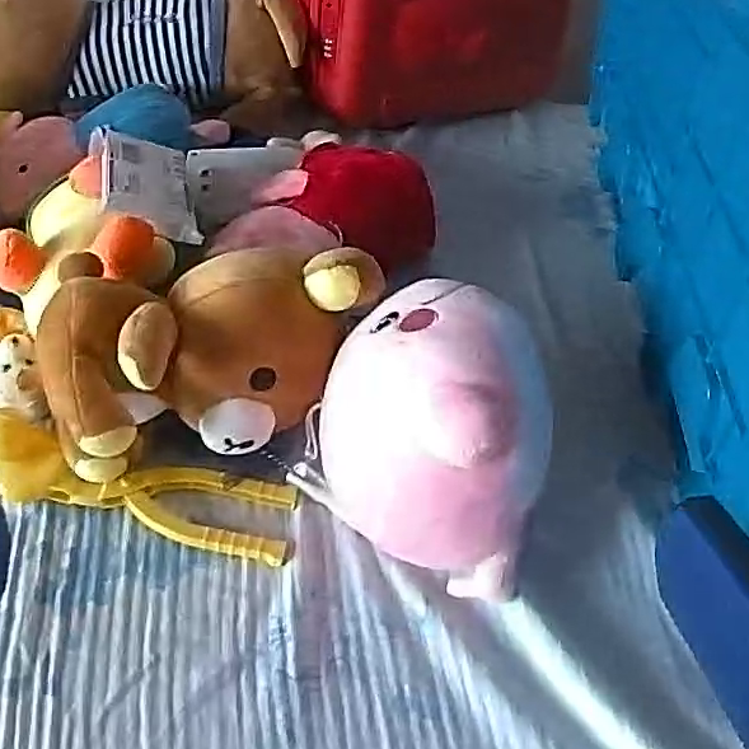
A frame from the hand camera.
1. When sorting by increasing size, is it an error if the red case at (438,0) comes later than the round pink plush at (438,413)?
no
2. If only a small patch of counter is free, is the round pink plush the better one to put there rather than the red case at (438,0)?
yes
